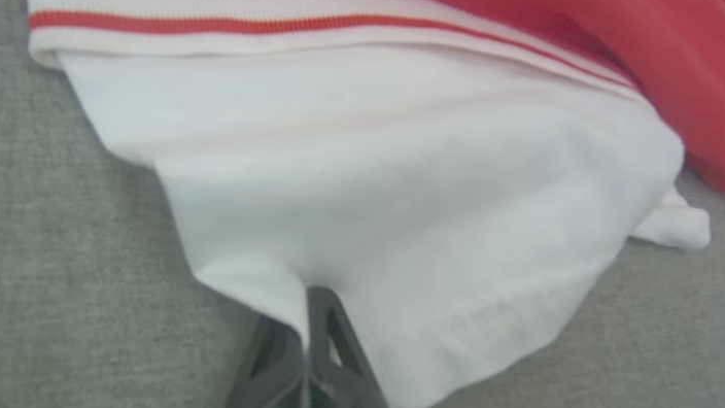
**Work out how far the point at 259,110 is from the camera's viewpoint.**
About 10.7 cm.

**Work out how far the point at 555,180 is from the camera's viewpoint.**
About 12.2 cm.

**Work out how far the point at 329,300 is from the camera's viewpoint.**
About 9.6 cm.

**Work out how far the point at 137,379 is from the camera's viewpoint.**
About 8.0 cm.

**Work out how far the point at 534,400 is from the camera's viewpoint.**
About 12.6 cm.

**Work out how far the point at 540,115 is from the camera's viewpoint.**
About 12.0 cm.

